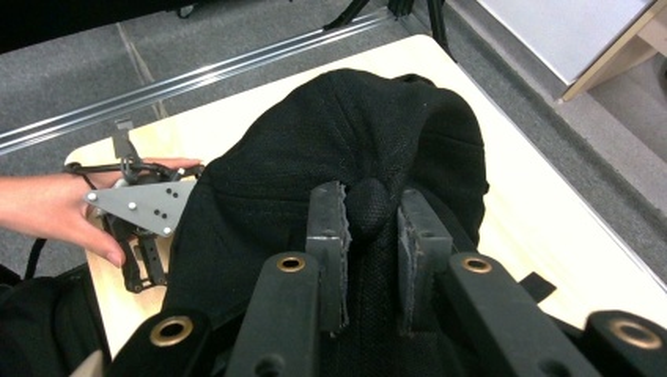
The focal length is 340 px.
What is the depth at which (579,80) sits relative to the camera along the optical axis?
131.0 centimetres

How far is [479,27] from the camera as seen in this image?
1.58m

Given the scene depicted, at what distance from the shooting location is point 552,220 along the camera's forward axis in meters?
0.46

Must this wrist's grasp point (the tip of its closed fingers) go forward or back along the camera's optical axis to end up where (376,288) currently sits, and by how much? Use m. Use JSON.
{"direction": "back", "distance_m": 0.025}

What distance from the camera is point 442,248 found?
0.07 meters

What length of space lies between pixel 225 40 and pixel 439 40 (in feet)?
2.88

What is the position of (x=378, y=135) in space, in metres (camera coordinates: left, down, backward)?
(-0.014, -0.016, -0.106)

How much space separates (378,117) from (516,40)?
1.66 meters

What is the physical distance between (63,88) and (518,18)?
1.78m

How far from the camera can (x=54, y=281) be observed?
45.5 cm

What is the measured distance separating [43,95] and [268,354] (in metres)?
1.58

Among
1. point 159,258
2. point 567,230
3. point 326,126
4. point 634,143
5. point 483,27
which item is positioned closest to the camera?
point 326,126

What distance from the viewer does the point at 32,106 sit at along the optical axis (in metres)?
1.18

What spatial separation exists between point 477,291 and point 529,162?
51.4 centimetres

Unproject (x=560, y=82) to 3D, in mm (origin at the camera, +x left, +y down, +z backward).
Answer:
(-917, -426, -1366)

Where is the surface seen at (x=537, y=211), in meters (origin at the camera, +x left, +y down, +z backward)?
(-0.278, 0.032, -0.464)

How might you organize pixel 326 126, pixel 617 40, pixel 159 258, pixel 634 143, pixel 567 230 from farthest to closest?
1. pixel 634 143
2. pixel 617 40
3. pixel 567 230
4. pixel 159 258
5. pixel 326 126

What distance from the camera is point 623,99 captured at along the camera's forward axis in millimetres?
1433

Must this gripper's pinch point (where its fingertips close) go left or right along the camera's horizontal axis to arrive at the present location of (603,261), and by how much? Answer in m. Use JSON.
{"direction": "right", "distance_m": 0.340}

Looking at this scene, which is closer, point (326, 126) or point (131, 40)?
point (326, 126)

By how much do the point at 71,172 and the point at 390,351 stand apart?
1.170 feet

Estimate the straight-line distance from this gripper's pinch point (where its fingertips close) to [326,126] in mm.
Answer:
32

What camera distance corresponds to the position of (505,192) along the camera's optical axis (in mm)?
473

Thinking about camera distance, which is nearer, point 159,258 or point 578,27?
point 159,258

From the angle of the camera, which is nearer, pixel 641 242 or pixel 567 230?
pixel 567 230

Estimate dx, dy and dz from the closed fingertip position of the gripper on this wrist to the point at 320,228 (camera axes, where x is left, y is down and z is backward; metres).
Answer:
(0.012, 0.003, 0.032)

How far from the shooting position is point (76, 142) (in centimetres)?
115.5
